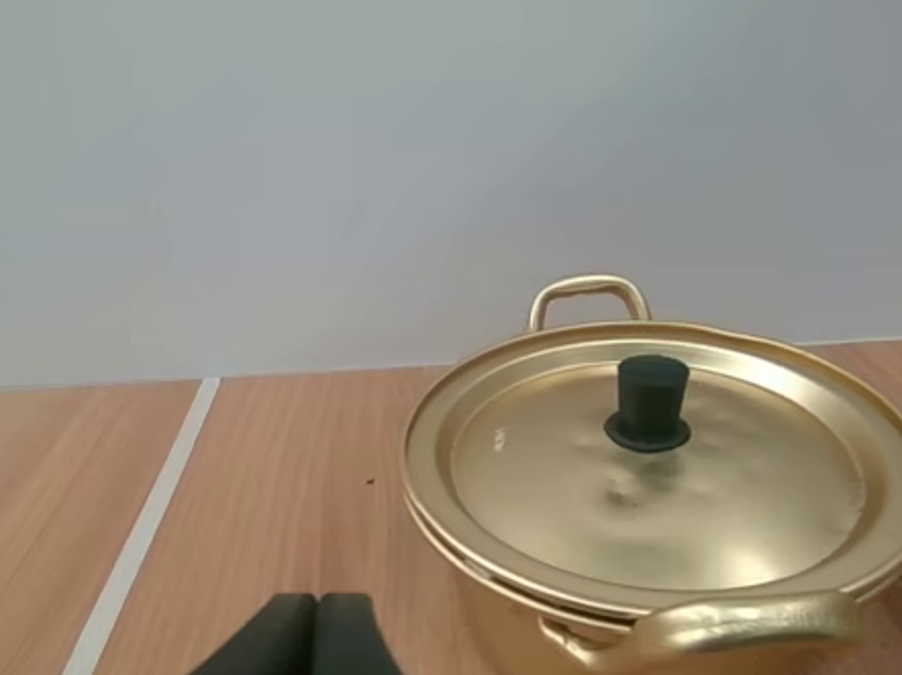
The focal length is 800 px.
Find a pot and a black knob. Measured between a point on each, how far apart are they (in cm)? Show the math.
Pot: at (674, 506), depth ≈ 23.6 cm
Black knob: at (647, 425), depth ≈ 25.7 cm
Gap across the image ≈ 2.4 cm
Depth gap = 25.7 - 23.6 = 2.1 cm
Distance = √(gap across the image² + depth gap²) = √(2.4² + 2.1²) = 3.2 cm
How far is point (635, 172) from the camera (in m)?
0.414
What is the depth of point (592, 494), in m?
0.244
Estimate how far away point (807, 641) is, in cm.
17.5
